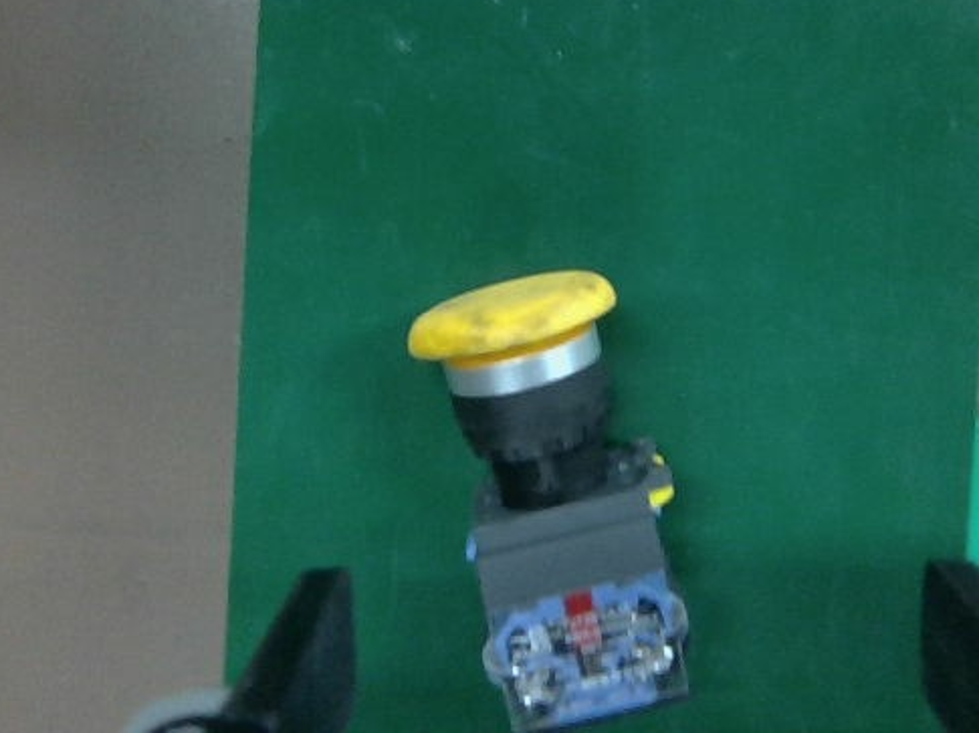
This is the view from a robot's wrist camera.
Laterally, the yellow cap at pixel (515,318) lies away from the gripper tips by 2 centimeters to the left.
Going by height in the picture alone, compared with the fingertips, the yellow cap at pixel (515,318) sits higher.
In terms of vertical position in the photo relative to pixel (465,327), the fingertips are further down.
